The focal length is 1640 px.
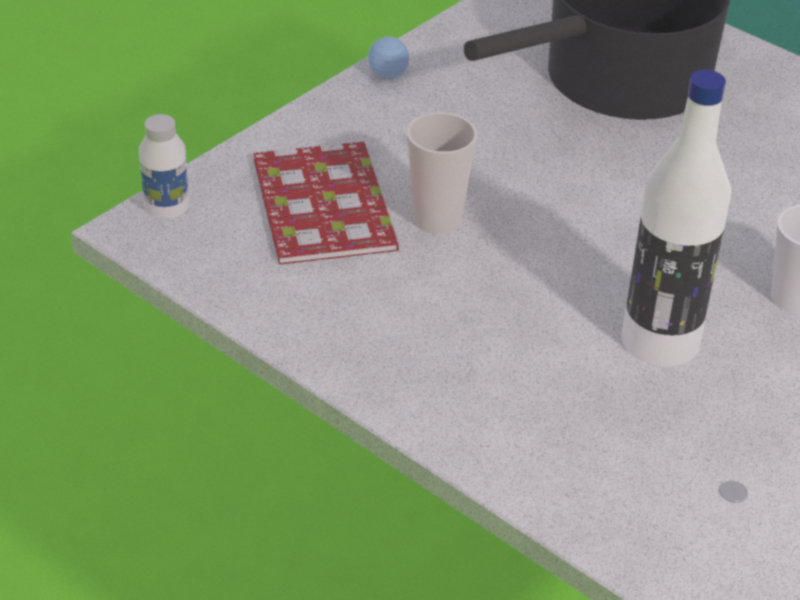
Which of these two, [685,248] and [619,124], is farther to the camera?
[619,124]

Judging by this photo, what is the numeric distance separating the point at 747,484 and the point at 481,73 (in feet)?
2.213

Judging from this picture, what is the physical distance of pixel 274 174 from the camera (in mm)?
1750

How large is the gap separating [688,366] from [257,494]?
90.0cm

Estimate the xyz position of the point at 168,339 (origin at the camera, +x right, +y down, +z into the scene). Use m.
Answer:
(-0.357, 0.061, 2.526)

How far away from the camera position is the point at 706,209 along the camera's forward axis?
143.5 cm

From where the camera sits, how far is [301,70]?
309.1cm

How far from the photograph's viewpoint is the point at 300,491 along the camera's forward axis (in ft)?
7.546

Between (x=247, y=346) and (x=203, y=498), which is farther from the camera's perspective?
(x=203, y=498)

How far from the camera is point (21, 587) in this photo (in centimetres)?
216.0

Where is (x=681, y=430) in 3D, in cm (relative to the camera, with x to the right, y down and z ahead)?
(25.7, 11.9, 149.5)

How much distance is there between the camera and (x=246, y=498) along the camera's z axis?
228.7cm

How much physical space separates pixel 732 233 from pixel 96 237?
0.660 meters

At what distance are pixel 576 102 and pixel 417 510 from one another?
0.680 m

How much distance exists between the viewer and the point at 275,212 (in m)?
1.701

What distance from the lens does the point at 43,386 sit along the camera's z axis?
8.009 ft
